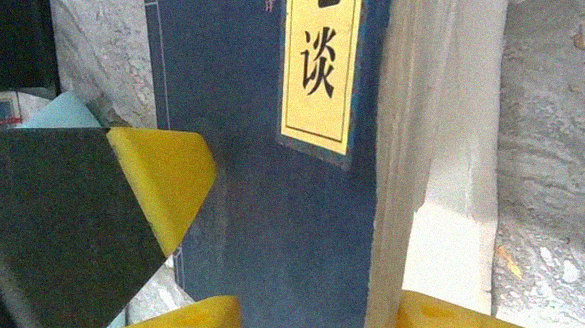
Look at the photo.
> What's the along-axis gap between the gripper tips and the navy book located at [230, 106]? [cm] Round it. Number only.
6
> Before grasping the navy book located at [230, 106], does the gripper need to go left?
Yes
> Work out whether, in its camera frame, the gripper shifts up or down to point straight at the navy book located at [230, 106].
up
